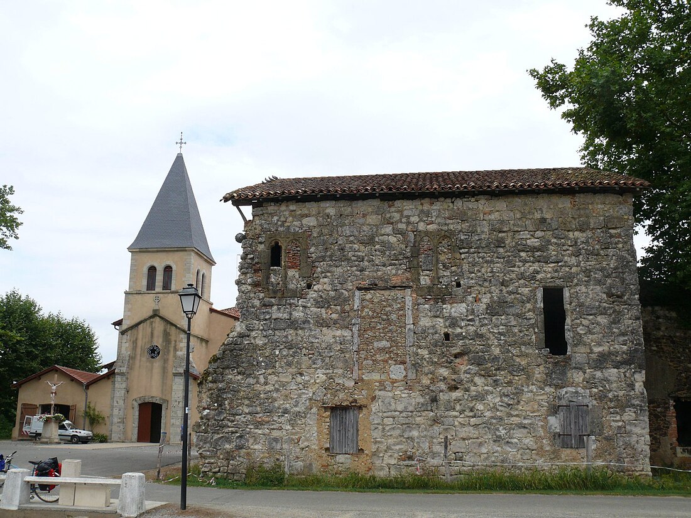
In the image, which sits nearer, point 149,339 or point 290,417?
point 290,417

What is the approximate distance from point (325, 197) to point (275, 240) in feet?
5.52

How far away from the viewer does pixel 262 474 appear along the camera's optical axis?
1365 centimetres

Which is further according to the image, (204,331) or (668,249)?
(204,331)

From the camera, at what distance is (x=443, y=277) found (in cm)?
1436

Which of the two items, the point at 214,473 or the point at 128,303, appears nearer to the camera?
the point at 214,473

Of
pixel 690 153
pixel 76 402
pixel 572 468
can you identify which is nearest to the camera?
pixel 572 468

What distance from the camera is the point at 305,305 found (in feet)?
47.9

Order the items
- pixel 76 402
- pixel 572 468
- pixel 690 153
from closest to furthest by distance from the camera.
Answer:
pixel 572 468 < pixel 690 153 < pixel 76 402

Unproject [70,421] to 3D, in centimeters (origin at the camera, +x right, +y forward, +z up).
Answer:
(-1369, 2939, -811)

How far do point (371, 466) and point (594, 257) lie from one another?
23.7 feet

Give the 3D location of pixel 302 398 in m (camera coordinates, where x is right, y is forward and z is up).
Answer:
(-1.03, 14.11, -3.34)

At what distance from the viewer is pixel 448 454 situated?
13.5 metres

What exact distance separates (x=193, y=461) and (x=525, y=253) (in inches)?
408

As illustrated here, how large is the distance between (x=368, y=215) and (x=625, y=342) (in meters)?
6.72

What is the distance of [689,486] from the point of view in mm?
12773

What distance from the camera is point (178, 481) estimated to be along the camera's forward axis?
1421cm

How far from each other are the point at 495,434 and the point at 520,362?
1741 millimetres

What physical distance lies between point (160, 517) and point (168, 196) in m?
29.1

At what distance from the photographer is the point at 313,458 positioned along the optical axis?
13797mm

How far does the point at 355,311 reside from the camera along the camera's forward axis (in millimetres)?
14383

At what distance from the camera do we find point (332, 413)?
1403 cm

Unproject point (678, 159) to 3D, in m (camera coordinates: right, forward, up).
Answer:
(9.19, 16.30, 2.76)
